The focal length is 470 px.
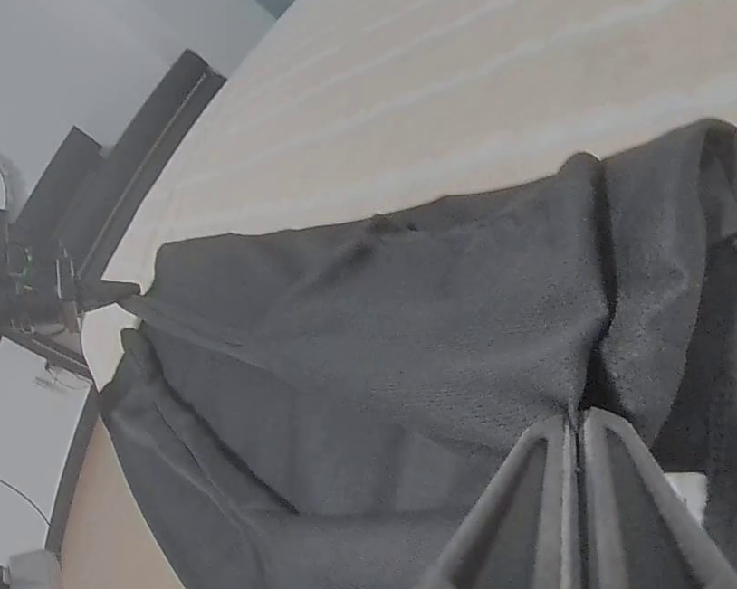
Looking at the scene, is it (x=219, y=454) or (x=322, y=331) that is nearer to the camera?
(x=322, y=331)

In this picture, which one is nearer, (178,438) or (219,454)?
(219,454)

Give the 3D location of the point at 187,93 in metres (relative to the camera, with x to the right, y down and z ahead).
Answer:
(-0.948, -0.917, 2.269)

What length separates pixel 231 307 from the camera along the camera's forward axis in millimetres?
341

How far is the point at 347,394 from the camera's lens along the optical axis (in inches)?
8.07

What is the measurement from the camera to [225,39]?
7.723 feet

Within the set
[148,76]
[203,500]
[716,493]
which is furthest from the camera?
[148,76]

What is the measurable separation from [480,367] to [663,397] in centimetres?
5.5

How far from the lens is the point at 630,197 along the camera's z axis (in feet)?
0.410

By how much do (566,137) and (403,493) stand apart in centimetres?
15.8

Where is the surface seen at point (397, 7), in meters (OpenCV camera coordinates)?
(0.012, -0.303, 0.455)

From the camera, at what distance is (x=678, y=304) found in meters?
0.102

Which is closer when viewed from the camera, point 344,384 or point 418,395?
point 418,395

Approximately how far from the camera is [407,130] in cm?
29.7

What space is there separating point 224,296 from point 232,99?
0.668 meters

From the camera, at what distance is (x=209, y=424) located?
0.314 meters

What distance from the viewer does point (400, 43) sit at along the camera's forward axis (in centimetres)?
38.8

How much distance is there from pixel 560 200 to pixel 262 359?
0.636 feet

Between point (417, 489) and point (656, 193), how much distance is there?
0.428 ft

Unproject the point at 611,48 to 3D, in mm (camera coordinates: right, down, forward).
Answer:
(110, -117, 181)

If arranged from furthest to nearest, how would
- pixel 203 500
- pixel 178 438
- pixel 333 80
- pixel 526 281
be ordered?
1. pixel 333 80
2. pixel 178 438
3. pixel 203 500
4. pixel 526 281

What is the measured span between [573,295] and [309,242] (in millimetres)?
209

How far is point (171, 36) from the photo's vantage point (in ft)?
7.222
